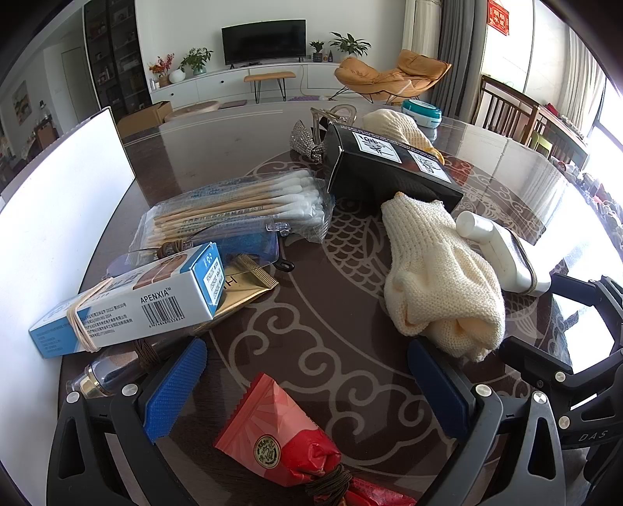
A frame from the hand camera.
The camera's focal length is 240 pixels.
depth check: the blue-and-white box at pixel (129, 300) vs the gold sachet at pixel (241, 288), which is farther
The farther one is the gold sachet.
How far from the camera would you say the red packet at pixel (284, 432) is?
Maybe 71 millimeters.
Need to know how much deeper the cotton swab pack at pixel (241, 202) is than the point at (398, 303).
Depth difference is 39 millimeters.
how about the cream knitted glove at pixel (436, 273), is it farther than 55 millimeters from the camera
yes
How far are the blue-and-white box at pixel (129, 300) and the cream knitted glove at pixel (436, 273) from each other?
Best guess: 127 millimeters.
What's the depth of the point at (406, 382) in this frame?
The camera is 102 millimeters from the point at (406, 382).
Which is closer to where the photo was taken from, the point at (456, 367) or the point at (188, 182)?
That would be the point at (456, 367).
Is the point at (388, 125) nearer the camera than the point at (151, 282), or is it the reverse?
The point at (151, 282), by the look of it.
